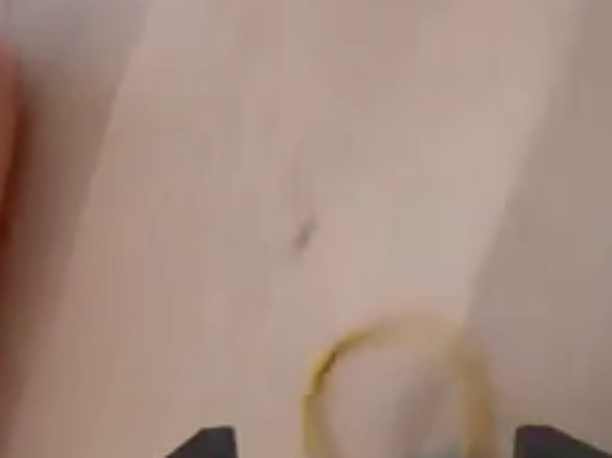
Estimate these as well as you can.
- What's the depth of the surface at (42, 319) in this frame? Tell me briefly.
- In this image, the depth of the surface at (42, 319) is roughly 205mm.
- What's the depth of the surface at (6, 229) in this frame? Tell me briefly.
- In this image, the depth of the surface at (6, 229) is roughly 212mm.
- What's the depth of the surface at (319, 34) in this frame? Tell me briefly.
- In this image, the depth of the surface at (319, 34) is roughly 186mm.
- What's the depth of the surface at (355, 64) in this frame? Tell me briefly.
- In this image, the depth of the surface at (355, 64) is roughly 182mm.
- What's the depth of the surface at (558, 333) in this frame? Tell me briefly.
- In this image, the depth of the surface at (558, 333) is roughly 160mm.
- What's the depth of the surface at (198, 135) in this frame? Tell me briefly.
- In this image, the depth of the surface at (198, 135) is roughly 194mm.
